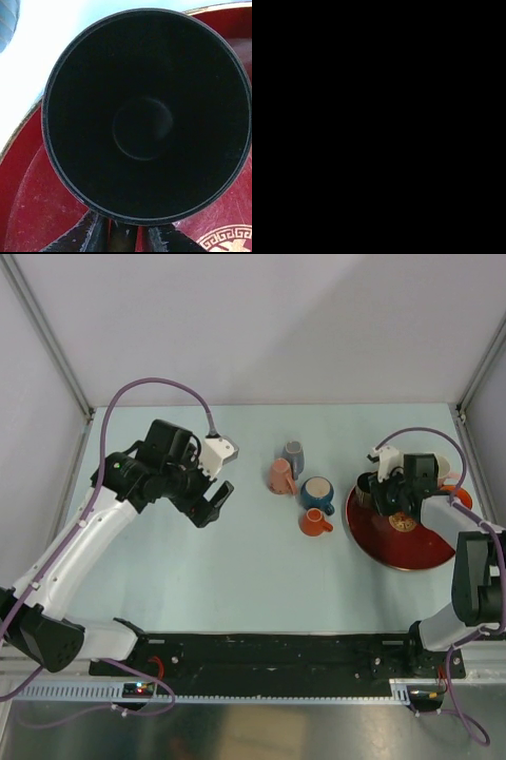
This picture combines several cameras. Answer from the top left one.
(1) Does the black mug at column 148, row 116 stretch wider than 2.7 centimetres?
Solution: yep
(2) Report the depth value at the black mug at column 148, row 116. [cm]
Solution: Its depth is about 16.2 centimetres.
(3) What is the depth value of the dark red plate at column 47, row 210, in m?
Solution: Estimated at 0.195 metres.
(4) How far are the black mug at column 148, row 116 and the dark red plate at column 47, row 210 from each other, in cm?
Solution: The distance is about 8.2 centimetres.
